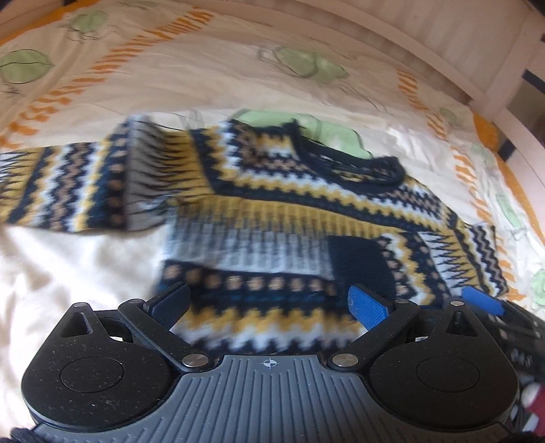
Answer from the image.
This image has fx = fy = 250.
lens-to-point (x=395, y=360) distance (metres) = 0.057
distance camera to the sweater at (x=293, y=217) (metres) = 0.255
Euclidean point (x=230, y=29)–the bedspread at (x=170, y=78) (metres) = 0.511
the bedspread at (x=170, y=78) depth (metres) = 0.368
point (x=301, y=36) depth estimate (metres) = 0.797
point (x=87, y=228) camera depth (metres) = 0.171
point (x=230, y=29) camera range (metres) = 0.665
